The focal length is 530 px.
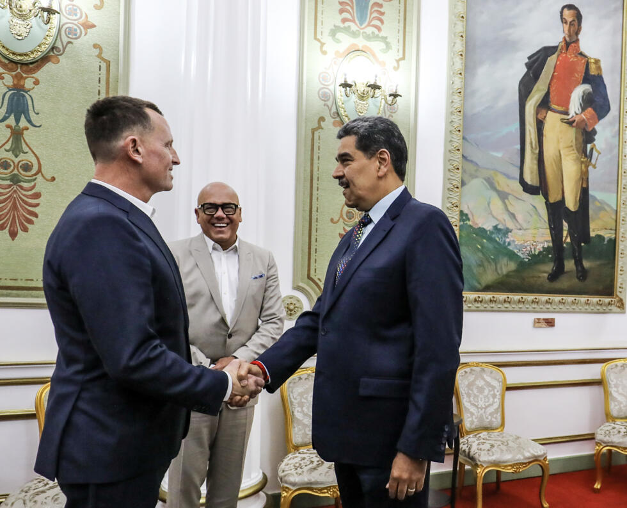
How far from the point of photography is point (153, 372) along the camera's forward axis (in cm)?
146

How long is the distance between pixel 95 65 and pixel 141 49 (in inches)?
12.2

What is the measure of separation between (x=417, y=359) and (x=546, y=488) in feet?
11.1

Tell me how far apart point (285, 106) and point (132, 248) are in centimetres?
260

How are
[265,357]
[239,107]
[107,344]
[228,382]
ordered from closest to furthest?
1. [107,344]
2. [228,382]
3. [265,357]
4. [239,107]

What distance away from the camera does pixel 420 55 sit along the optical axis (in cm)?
425

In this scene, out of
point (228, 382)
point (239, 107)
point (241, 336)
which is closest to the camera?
point (228, 382)

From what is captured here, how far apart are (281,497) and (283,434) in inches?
18.8

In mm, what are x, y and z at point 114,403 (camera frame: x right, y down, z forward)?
(-553, 416, 1476)

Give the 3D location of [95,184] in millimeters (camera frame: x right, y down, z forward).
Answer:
(-651, -206, 1585)

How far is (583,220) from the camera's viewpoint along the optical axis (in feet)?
15.8

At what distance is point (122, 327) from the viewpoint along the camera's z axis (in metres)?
1.41

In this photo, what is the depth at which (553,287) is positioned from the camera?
4703 mm

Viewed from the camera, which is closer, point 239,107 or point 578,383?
point 239,107

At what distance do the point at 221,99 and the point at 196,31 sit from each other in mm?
473

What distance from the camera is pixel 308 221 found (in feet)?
12.8

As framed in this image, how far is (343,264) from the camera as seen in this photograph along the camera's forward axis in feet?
6.37

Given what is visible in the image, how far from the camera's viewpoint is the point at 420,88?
14.0 feet

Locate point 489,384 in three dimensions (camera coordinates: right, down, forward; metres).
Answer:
(1.39, 1.03, 4.20)

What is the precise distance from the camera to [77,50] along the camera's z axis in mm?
3287

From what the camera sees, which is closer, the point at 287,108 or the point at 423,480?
the point at 423,480

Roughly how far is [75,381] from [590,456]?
477 centimetres
